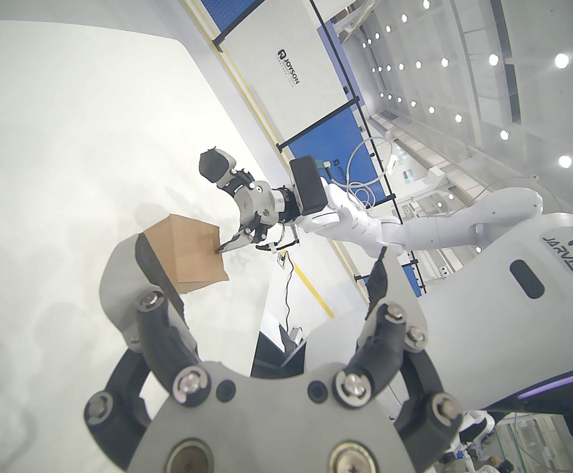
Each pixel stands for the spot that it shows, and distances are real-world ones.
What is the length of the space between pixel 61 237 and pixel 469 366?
556 millimetres

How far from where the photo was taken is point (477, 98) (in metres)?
3.809

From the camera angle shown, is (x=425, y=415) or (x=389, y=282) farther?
(x=389, y=282)

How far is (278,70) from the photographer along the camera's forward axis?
8.145 feet

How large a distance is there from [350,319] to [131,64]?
0.698 metres

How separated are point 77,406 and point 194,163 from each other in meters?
0.408

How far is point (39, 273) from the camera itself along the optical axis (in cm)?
18.2

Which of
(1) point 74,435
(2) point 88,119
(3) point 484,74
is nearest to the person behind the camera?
(1) point 74,435

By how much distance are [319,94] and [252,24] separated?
3.469ft

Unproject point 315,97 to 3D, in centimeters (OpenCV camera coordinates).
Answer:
(50.6, -173.9, 256.2)

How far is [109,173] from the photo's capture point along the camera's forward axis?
0.274 m

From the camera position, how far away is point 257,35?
2.307m

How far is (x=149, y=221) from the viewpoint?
30.4cm

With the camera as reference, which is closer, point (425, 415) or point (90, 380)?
point (425, 415)

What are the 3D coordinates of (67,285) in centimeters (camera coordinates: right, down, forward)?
(-20.2, 4.4, 19.8)

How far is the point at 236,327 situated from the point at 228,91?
109.91 inches

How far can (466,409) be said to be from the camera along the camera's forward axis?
0.322m

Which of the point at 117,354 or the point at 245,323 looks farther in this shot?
the point at 245,323

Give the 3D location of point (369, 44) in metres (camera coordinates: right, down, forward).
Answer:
(2.326, -4.780, 4.921)

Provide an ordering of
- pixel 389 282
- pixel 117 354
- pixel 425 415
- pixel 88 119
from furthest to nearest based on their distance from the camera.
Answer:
pixel 88 119 → pixel 117 354 → pixel 389 282 → pixel 425 415

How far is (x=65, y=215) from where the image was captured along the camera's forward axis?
0.216 m

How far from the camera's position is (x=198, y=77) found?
0.569 metres

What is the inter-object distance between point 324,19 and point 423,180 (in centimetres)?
422.1
